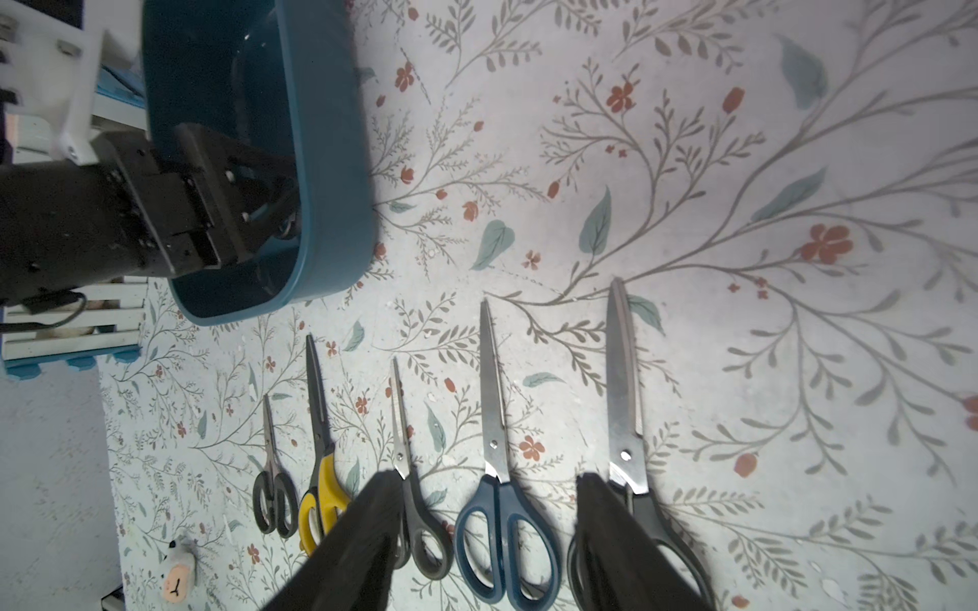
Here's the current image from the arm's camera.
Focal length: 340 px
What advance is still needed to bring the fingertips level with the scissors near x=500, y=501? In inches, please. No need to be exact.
3
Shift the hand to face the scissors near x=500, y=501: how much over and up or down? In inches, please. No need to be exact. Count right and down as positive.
0, 4
